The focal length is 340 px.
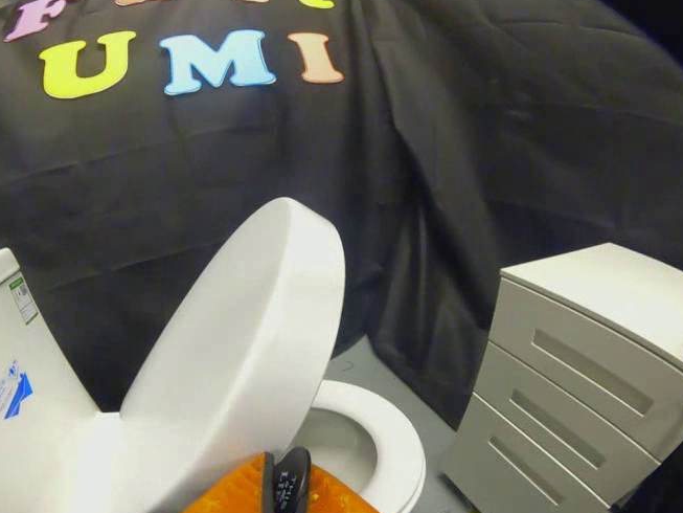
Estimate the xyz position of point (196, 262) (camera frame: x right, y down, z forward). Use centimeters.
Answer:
(-47.0, 1.2, 103.0)

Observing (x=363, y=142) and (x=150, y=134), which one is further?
(x=363, y=142)

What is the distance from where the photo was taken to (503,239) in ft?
3.28

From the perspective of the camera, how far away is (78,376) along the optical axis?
862 mm

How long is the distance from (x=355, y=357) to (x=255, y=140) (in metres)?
0.99

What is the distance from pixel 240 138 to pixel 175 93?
300 millimetres

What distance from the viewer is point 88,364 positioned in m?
0.88

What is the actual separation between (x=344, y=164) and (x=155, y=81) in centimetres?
76.2

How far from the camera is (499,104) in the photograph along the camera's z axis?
912 mm

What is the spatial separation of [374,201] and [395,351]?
658 millimetres

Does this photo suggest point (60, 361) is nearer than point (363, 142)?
Yes

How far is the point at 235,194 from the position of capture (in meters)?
1.05

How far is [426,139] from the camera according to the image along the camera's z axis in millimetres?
1131

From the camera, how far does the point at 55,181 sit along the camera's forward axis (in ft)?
2.51

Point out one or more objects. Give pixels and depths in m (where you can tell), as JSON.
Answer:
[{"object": "black cloth wall", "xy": [132, 187], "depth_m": 0.899}, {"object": "seat", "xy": [387, 439], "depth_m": 0.355}, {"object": "toilet lid", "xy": [235, 346]}, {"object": "grey three-drawer metal cabinet", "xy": [582, 397]}]

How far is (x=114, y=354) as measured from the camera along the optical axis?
930 millimetres

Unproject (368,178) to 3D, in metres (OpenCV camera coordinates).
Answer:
(0.109, -0.341, 1.251)

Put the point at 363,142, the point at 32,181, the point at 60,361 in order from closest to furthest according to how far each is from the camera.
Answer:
the point at 60,361
the point at 32,181
the point at 363,142
